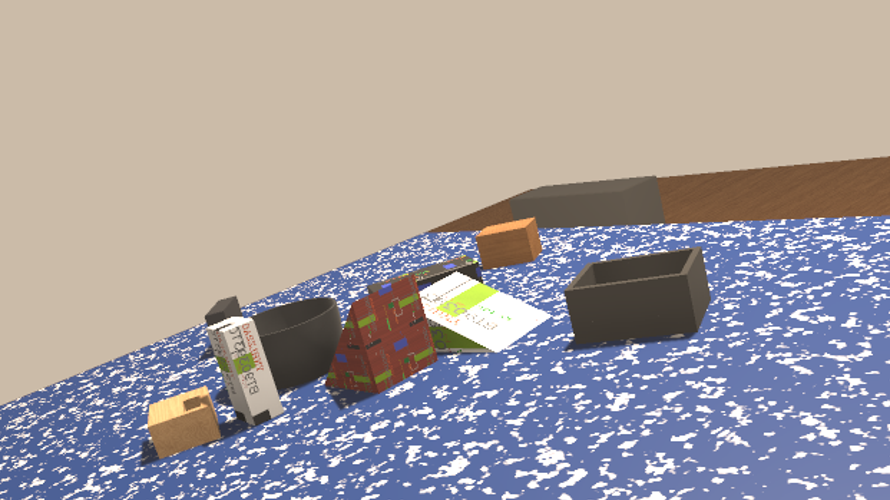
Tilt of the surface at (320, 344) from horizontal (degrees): 81 deg
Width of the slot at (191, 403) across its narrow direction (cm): 1.6 centimetres
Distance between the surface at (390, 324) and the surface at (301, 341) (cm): 10.8 centimetres
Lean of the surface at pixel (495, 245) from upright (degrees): 0 deg
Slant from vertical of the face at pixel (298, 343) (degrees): 4 deg
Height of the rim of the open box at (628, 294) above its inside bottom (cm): 4.3 centimetres
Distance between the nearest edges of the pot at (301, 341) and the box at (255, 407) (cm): 3.0 centimetres
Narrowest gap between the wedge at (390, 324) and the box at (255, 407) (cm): 5.5 centimetres
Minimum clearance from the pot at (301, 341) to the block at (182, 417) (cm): 4.7 centimetres
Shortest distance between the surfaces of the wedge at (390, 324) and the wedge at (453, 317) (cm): 1.5 centimetres
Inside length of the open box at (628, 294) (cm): 8.9 centimetres
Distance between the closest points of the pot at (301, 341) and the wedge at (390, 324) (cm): 2.5 centimetres
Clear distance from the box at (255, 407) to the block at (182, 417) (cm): 1.8 centimetres
